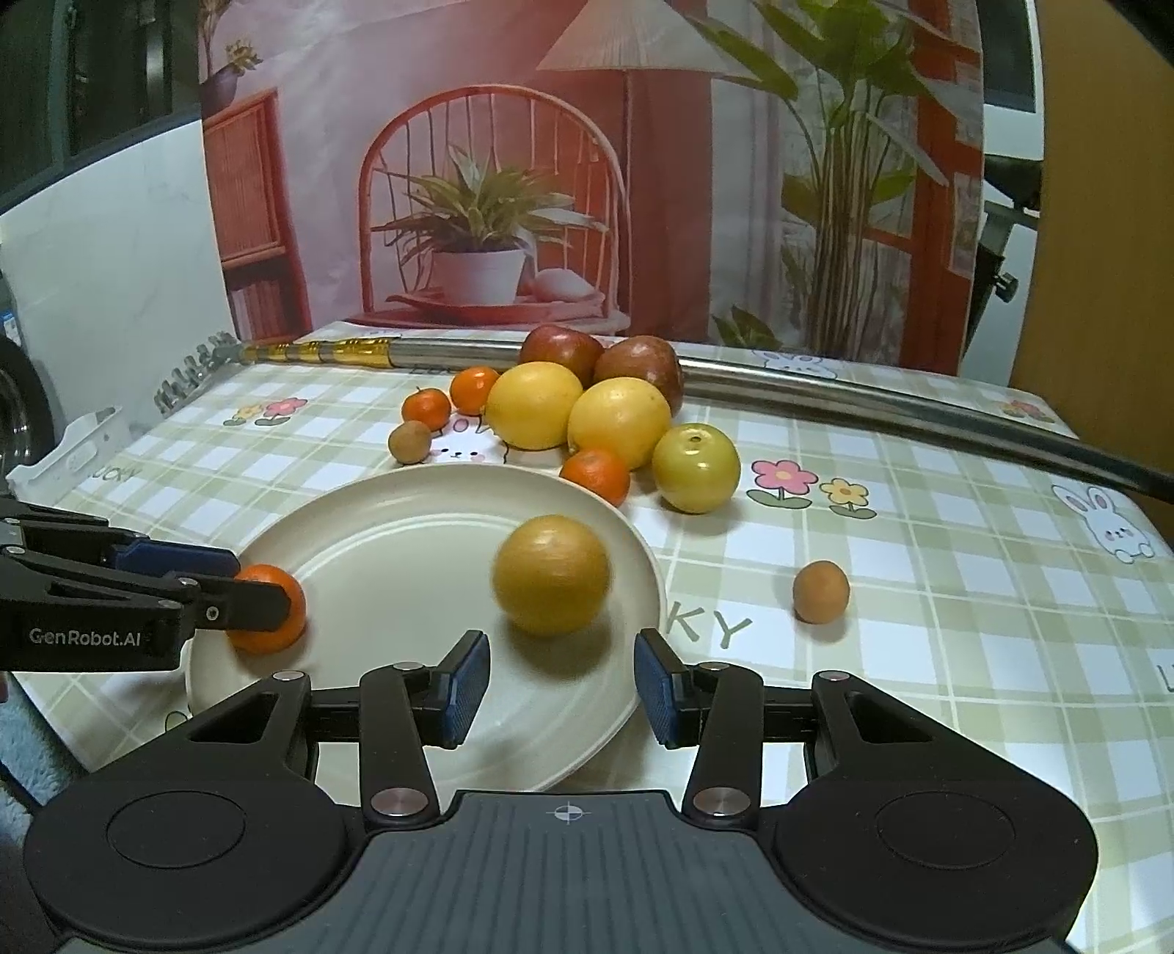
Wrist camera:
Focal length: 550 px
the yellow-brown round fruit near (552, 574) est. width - 4 centimetres
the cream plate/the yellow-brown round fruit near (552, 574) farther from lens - The cream plate
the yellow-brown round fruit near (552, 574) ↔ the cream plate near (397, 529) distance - 12 centimetres
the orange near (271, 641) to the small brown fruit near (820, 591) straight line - 23 centimetres
